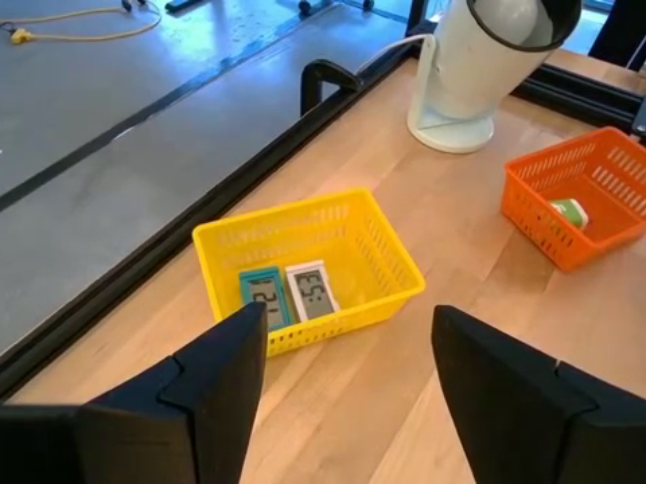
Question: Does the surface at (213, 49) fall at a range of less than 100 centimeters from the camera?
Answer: No

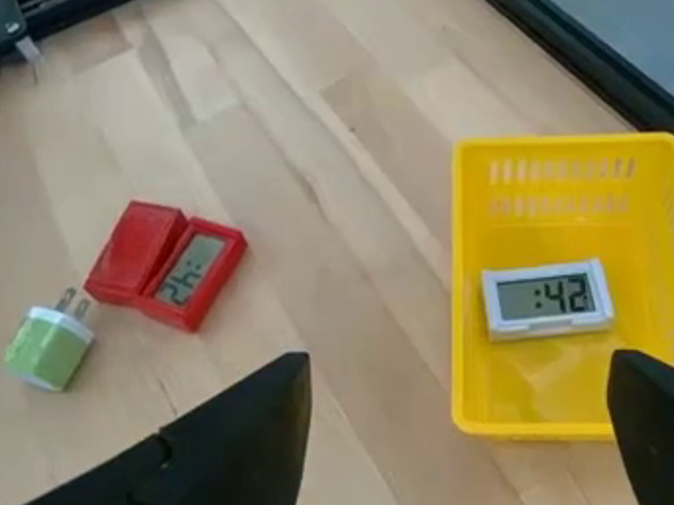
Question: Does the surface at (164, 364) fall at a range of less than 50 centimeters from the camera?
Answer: Yes

